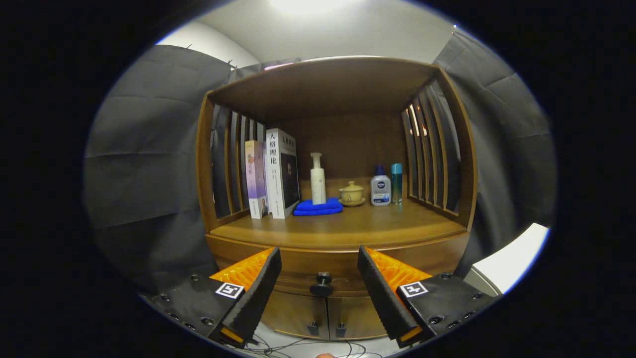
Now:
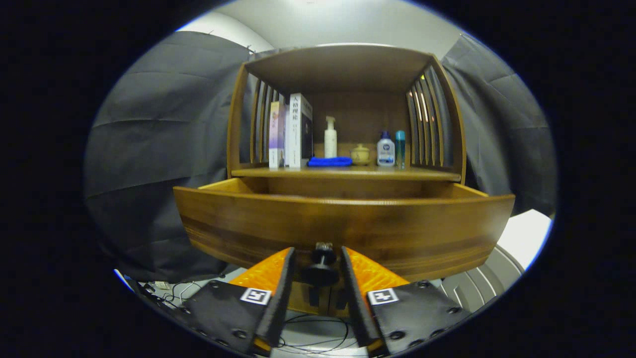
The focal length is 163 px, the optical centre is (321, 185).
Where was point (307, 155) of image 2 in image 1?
[293, 200]
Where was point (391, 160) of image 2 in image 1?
[387, 198]
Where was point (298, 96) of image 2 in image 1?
[275, 133]
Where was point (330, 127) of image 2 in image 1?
[316, 165]
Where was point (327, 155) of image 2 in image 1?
[314, 199]
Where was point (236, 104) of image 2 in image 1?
[201, 149]
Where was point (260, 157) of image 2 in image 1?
[240, 205]
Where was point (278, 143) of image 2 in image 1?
[257, 192]
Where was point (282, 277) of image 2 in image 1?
on the gripper
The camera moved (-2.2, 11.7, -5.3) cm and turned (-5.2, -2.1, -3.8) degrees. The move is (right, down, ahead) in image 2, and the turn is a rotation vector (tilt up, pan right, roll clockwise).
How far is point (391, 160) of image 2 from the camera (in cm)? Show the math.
Match in image 1: (387, 198)
Lens distortion: too large to triangulate
Estimated depth ≈ 51.6 cm
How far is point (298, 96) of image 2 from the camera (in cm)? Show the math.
Match in image 1: (275, 133)
Lens distortion: too large to triangulate
Estimated depth ≈ 43.5 cm
